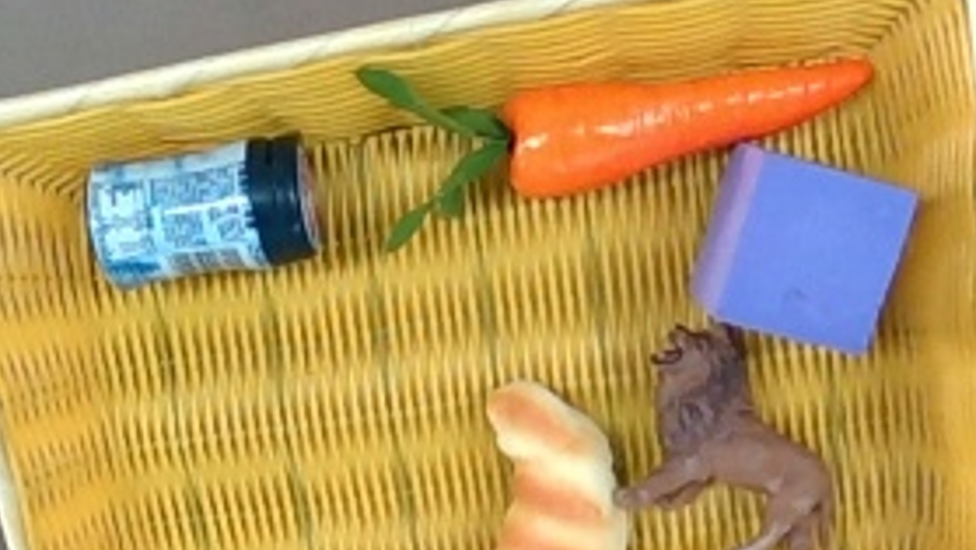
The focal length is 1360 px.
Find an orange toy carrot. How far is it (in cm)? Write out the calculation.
Location: (564, 141)
Edges: (473, 140), (869, 67)
Size in pixels = √((869 - 473)² + (140 - 67)²) = 403 px
Actual size ≈ 15.3 cm
Depth = focal length × actual size / size in pixels = 1360 × 15.3 / 403 = 51.6 cm
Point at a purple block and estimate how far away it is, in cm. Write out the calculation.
Location: (806, 239)
Edges: (710, 226), (892, 276)
Size in pixels = √((892 - 710)² + (276 - 226)²) = 189 px
Actual size ≈ 6.8 cm
Depth = focal length × actual size / size in pixels = 1360 × 6.8 / 189 = 48.9 cm
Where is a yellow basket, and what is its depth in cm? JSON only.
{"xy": [232, 457], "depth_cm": 56.6}
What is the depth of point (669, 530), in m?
0.57
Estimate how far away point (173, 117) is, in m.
0.49
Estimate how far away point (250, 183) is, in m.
0.49
